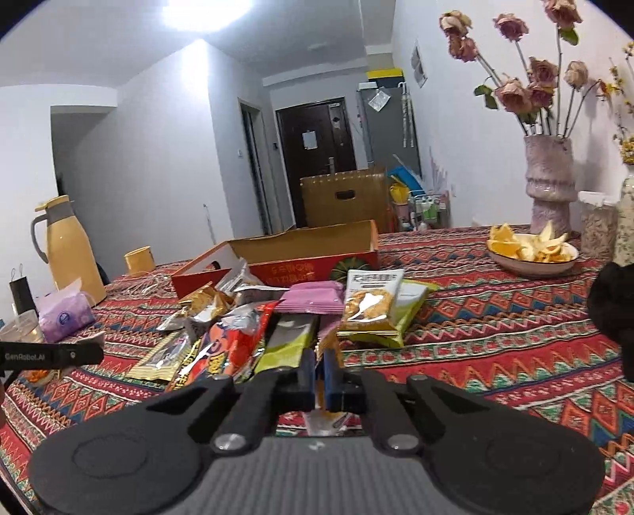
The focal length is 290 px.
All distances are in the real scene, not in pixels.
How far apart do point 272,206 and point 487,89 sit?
3.95 meters

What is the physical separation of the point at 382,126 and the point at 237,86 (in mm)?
1979

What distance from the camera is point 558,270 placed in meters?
0.34

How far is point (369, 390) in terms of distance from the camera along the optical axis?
8.3cm

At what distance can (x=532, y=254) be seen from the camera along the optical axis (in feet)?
1.19

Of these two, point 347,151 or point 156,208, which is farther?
point 347,151

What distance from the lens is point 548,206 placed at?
493 mm

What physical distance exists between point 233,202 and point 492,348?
311.0 centimetres

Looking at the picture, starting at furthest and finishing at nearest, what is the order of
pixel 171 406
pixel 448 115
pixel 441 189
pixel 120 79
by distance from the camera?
pixel 120 79 → pixel 441 189 → pixel 448 115 → pixel 171 406

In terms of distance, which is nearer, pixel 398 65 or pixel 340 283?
pixel 340 283

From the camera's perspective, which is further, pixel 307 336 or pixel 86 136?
pixel 86 136

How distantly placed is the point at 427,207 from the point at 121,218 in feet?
11.47

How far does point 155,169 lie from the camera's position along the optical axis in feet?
9.09

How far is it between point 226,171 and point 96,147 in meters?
2.07

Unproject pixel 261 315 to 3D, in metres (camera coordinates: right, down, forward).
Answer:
(-0.060, 0.031, 0.306)

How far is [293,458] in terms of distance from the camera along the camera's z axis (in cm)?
5.1

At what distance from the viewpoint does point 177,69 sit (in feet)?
7.51

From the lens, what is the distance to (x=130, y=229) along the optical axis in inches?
122.70

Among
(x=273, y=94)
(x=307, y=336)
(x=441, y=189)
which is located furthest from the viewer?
(x=273, y=94)

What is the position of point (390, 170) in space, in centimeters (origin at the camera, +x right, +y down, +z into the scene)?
(75.4, -121.0, 285.5)

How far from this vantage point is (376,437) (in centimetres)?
5.7

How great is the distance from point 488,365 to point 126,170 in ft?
12.69

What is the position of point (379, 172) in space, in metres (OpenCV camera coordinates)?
(0.277, -0.520, 1.255)
